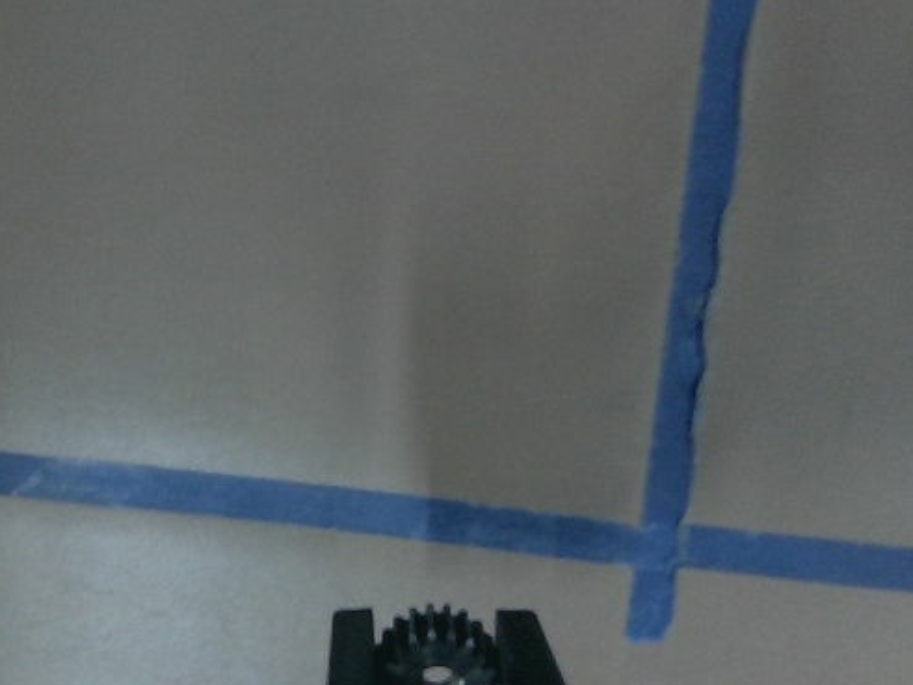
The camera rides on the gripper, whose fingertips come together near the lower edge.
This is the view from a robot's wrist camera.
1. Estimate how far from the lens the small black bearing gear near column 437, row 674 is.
Close to 5.7 inches.
